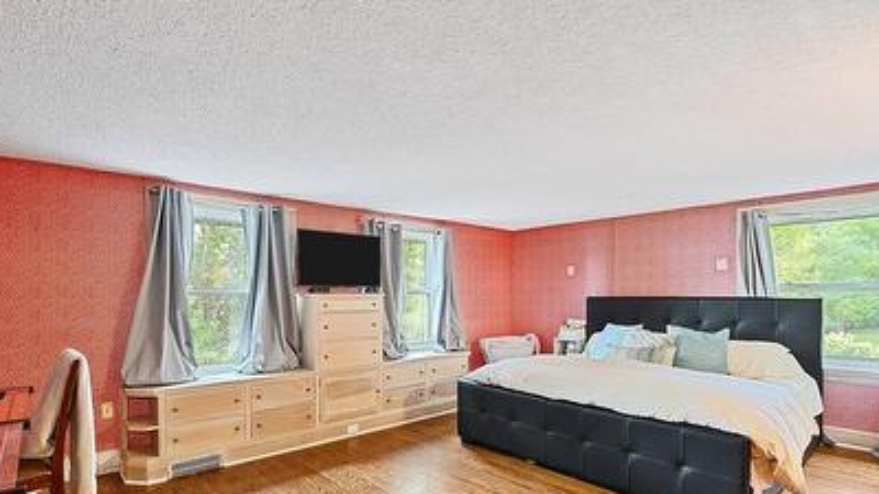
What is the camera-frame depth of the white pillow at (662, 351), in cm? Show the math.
Opposite edges: (665, 332), (665, 365)
Actual span parallel to the image plane ≈ 27.7 cm
Span in the image = 365 - 332 = 33 px
Focal length ≈ 460 px
Depth = focal length × actual span / span in the image = 460 × 27.7 / 33 = 386.1 cm
